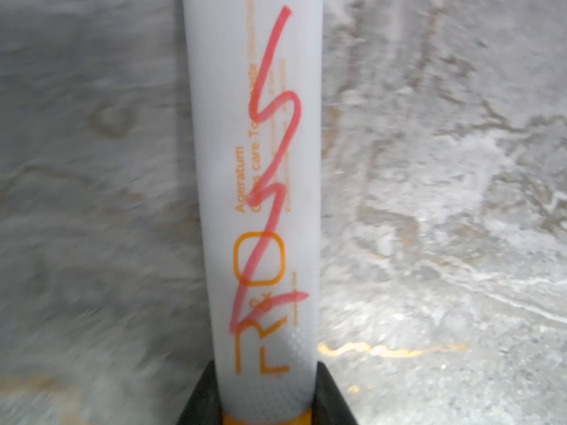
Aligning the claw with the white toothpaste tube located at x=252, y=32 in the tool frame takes 0.5 centimeters to the left and 9.8 centimeters up.
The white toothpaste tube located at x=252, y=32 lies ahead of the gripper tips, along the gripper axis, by 2.0 centimeters.
